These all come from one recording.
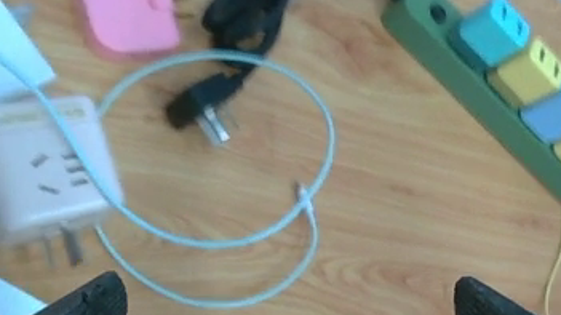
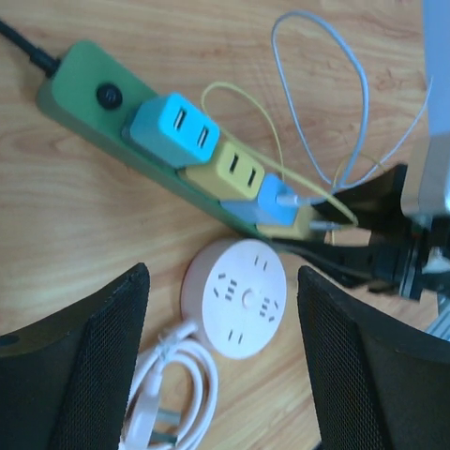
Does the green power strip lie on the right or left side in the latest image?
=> Left
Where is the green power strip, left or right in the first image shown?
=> Right
